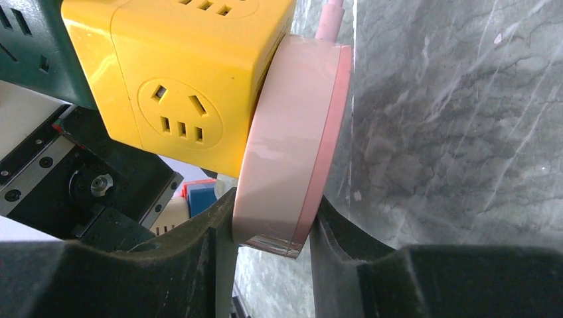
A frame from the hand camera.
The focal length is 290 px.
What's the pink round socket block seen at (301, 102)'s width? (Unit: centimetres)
2.8
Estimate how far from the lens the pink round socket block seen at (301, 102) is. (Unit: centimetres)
9.6
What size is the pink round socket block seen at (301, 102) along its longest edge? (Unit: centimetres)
8.5
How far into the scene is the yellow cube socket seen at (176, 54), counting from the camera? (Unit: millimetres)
85
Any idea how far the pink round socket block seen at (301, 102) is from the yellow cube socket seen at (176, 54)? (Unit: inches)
1.6
